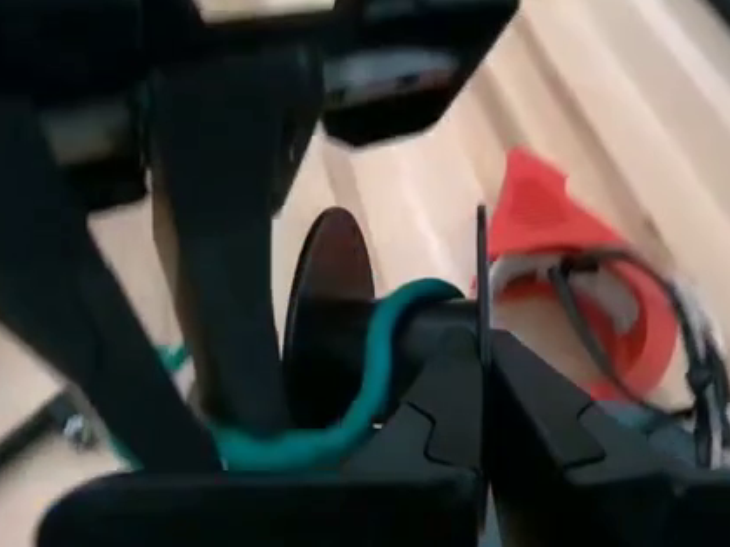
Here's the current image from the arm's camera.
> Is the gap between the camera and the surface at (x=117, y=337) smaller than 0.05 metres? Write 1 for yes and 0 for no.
0
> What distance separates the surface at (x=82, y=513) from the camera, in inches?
1.4 inches
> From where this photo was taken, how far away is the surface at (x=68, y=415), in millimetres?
282 millimetres
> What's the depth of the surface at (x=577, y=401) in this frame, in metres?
0.072 metres
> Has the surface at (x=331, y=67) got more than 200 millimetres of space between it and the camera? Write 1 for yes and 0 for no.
0
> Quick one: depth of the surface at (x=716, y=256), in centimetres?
30.3 centimetres
